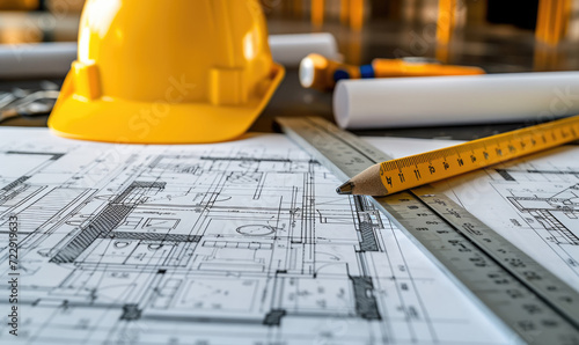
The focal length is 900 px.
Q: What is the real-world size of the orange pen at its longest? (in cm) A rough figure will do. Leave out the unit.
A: 22
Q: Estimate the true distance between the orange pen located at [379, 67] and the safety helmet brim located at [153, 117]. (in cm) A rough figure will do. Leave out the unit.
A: 31
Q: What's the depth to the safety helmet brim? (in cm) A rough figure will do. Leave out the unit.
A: 90
